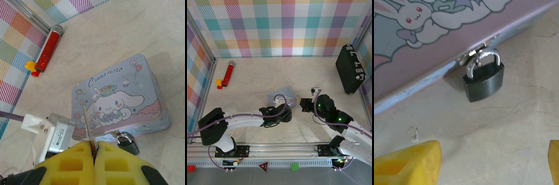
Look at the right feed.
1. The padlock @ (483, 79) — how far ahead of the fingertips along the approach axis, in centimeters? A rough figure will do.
5
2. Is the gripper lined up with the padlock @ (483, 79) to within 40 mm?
Yep.
